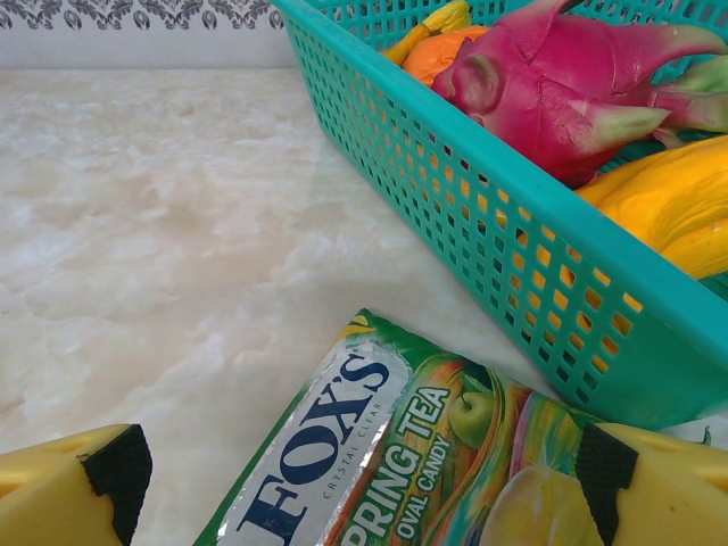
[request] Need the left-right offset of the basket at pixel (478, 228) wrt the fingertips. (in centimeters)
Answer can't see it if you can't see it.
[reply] right 5 centimeters
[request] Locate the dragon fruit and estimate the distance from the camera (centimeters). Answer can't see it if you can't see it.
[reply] (557, 80), 22 centimeters
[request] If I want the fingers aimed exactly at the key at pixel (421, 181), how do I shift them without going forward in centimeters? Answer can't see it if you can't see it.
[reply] can't see it
